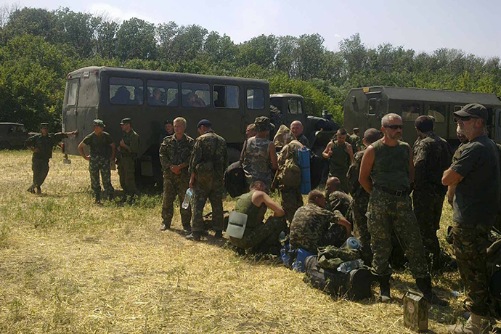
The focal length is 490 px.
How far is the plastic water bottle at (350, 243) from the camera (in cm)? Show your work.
Edges: (341, 246), (360, 246)
Actual size ~ 21.8 cm
Size in pixels = 360 - 341 = 19 px
Distance = focal length * actual size / size in pixels = 490 * 21.8 / 19 = 562.2 cm
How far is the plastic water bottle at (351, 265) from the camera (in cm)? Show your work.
Edges: (336, 270), (363, 261)
Actual size ~ 29.4 cm
Size in pixels = sqrt((363 - 336)**2 + (270 - 261)**2) = 28 px
Distance = focal length * actual size / size in pixels = 490 * 29.4 / 28 = 514.5 cm
